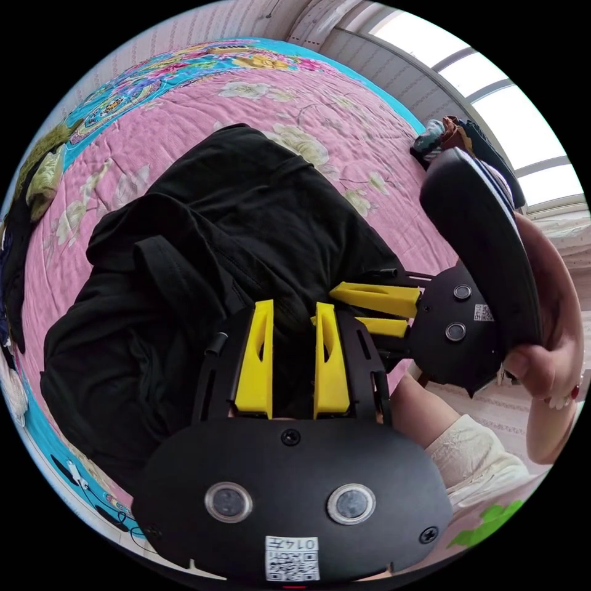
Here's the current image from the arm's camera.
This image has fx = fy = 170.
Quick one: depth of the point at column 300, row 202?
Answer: 22.5 cm
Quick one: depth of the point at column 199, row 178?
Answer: 18.1 cm
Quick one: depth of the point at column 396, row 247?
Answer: 30.9 cm
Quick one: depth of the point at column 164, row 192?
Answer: 15.6 cm
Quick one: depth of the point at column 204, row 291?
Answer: 17.0 cm
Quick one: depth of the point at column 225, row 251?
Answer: 18.6 cm
